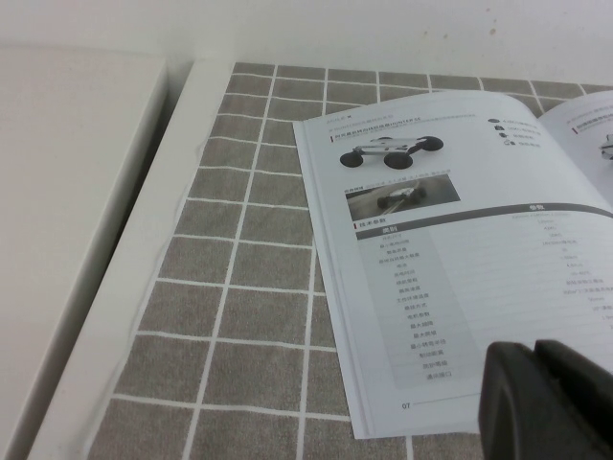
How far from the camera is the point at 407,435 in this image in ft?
0.878

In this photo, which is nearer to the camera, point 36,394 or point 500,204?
point 36,394

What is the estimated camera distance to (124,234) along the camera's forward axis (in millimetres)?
364

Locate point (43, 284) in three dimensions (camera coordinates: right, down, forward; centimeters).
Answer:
(-14.6, 2.6, 32.9)

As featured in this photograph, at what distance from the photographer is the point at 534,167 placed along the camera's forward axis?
410 millimetres

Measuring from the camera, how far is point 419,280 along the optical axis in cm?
33.4

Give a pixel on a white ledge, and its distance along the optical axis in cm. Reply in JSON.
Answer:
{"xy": [78, 192], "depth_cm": 39.7}

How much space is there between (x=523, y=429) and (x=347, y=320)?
9.42 inches

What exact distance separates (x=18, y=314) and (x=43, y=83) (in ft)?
0.916

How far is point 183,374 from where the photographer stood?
28.6cm

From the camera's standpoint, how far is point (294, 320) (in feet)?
1.039

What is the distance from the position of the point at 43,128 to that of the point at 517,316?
37.2 cm

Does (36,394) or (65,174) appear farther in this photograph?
(65,174)

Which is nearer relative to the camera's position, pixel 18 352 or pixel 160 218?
pixel 18 352

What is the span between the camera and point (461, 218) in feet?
1.208

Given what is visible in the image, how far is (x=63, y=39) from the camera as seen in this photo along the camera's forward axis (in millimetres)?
559

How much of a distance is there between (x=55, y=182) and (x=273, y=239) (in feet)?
0.528

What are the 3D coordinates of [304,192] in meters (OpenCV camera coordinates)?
(0.001, -0.032, 0.410)
